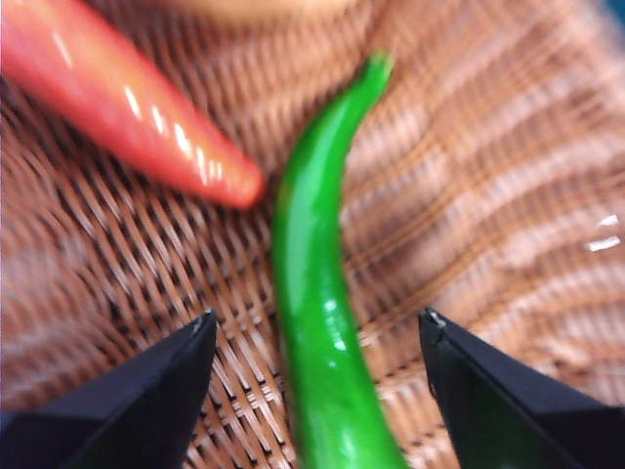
straight-line distance the red-orange vegetable at (128, 108) to the point at (418, 70) ... 10.1 centimetres
farther from lens, the red-orange vegetable at (128, 108) or the point at (258, 154) ... The point at (258, 154)
nearest pick (the point at (526, 369), the pepper at (317, 294)) ... The point at (526, 369)
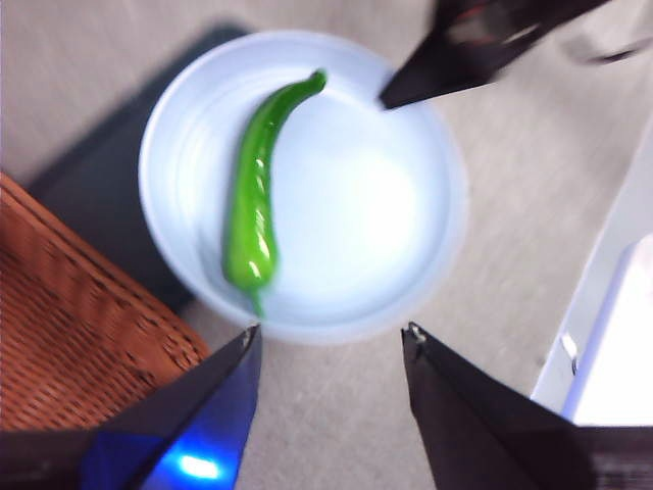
straight-line distance the point at (256, 315) to the point at (550, 345) ... 25.4 centimetres
farther from lens, the point at (550, 345) or the point at (256, 315) ... The point at (550, 345)
nearest pick (the point at (560, 113), the point at (129, 81)) ... The point at (129, 81)
